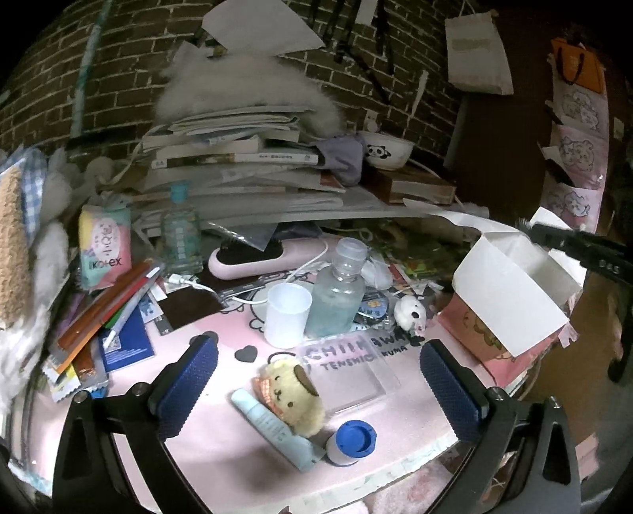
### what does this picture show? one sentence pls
A two-jawed gripper faces a cluttered pink desk with bottles, a small plush, a tube and stacked papers against a brick-patterned wall.

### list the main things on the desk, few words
tube, plush toy, bottles, cup, clear case, papers, box

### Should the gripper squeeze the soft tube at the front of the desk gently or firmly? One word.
Gently

### Estimate the camera's range to the white box seen at column 511, row 292. Use cm.
Around 18 centimeters

